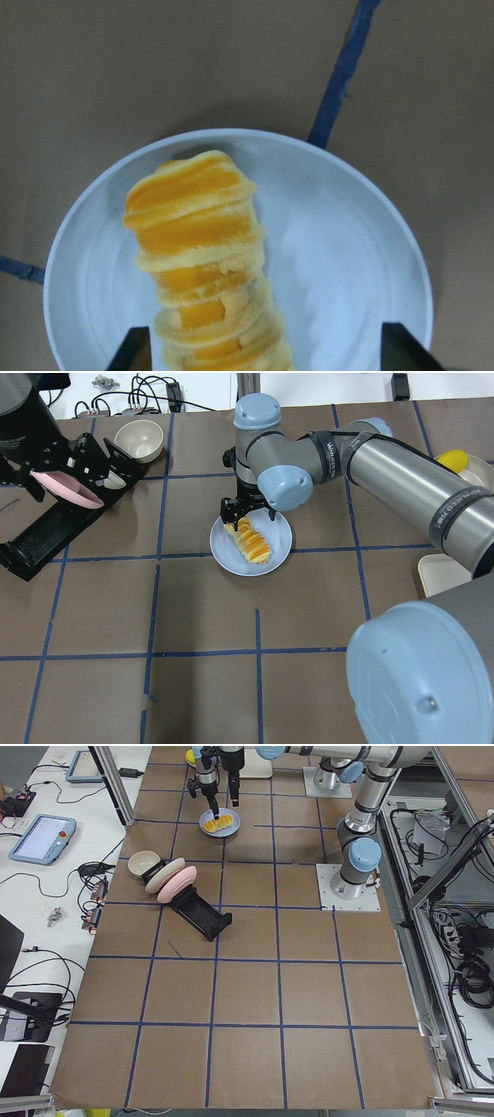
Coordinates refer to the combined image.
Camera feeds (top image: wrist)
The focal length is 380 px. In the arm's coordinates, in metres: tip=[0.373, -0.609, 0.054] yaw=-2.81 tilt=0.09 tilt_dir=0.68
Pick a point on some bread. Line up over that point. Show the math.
Bread: at (202, 278)
Where the gripper would land: (263, 312)
Error right in the image ≈ -0.027 m
Error up in the image ≈ 0.020 m
Image right, in the arm's axes = (cos(yaw), sin(yaw)) = (cos(-2.81), sin(-2.81)) = (-0.946, -0.326)
Image up, in the arm's axes = (-sin(yaw), cos(yaw)) = (0.326, -0.946)
Move = error right × image right + error up × image up = -0.027 × (-0.946, -0.326) + 0.020 × (0.326, -0.946) = (0.032, -0.010) m
Goal = tip + move = (0.373, -0.609) + (0.032, -0.010) = (0.405, -0.619) m
Distance to move = √(0.032² + (-0.010)²) = 0.034 m
Lined up already (within 0.02 m)? 0.034 ≥ 0.02, so no
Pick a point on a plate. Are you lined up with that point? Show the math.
Plate: at (355, 270)
Where the gripper would land: (263, 312)
Error right in the image ≈ 0.050 m
Error up in the image ≈ 0.009 m
Image right, in the arm's axes = (cos(yaw), sin(yaw)) = (cos(-2.81), sin(-2.81)) = (-0.946, -0.326)
Image up, in the arm's axes = (-sin(yaw), cos(yaw)) = (0.326, -0.946)
Move = error right × image right + error up × image up = 0.050 × (-0.946, -0.326) + 0.009 × (0.326, -0.946) = (-0.044, -0.025) m
Goal = tip + move = (0.373, -0.609) + (-0.044, -0.025) = (0.329, -0.634) m
Distance to move = √((-0.044)² + (-0.025)²) = 0.051 m
Lined up (within 0.02 m)? 0.051 ≥ 0.02, so no
